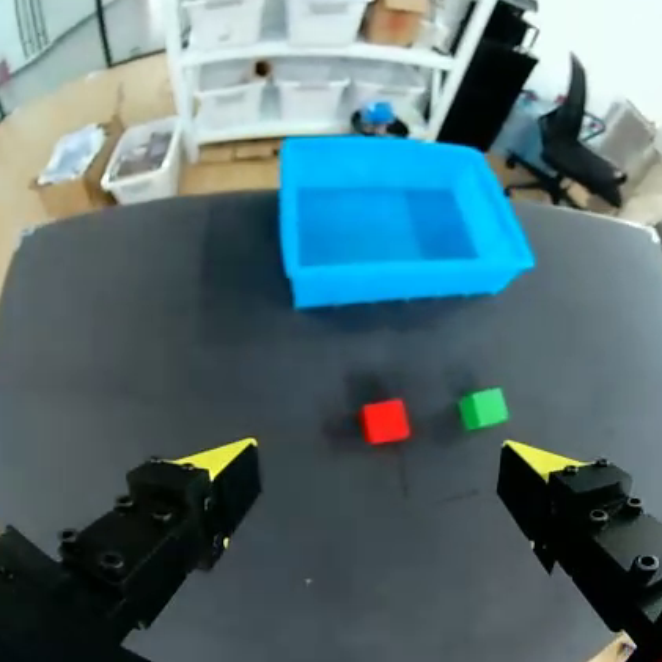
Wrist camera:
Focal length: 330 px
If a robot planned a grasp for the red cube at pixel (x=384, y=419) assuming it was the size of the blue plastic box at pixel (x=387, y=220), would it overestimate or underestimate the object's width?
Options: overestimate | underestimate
overestimate
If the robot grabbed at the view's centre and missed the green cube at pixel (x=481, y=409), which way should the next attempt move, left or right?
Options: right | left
right
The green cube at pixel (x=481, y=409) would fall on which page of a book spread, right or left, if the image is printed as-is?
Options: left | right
right
